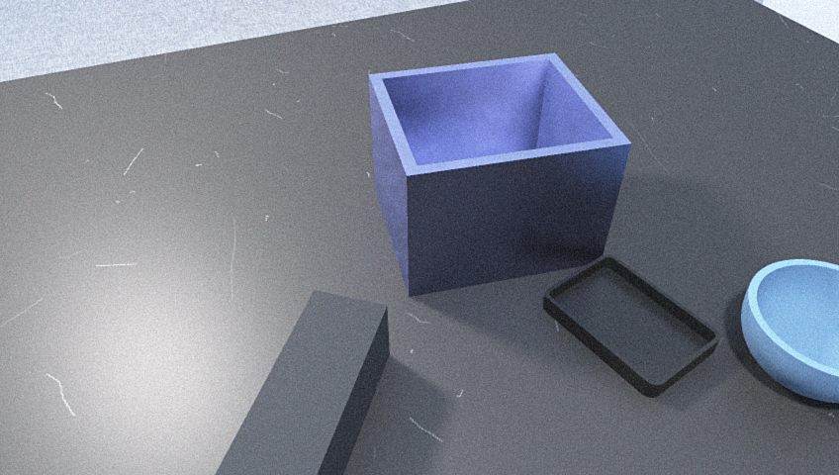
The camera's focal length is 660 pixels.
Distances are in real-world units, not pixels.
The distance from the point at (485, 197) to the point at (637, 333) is 13.2 centimeters.
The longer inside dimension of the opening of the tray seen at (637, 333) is 8.8 centimeters.
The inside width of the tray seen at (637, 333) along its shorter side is 6.0 centimeters.
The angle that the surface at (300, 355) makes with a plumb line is 90 degrees.
